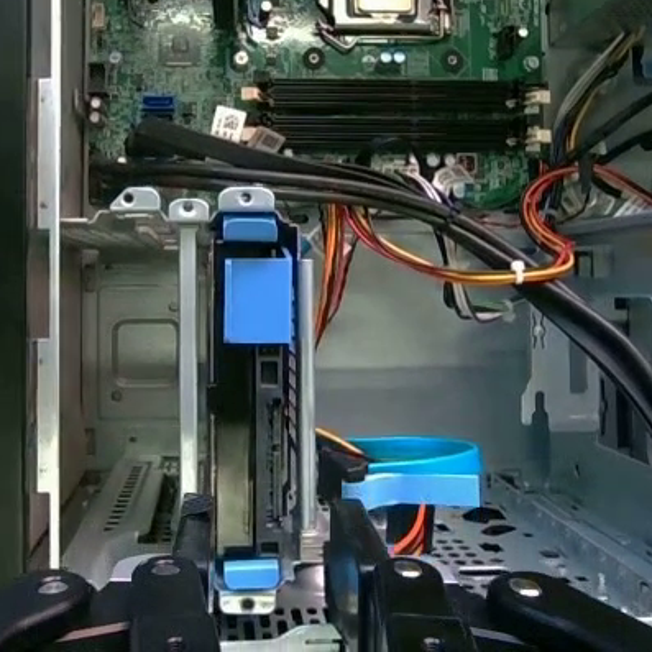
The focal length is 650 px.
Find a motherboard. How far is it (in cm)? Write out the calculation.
Position in the image: (319, 10)
Endpoints: (87, 35), (542, 35)
Apparent size = 542 - 87 = 455 px
True size ≈ 24.7 cm
Distance = focal length * true size / apparent size = 650 * 24.7 / 455 = 35.3 cm
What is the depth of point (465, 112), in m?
0.35
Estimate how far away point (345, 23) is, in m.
0.34
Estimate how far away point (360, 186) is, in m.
0.28
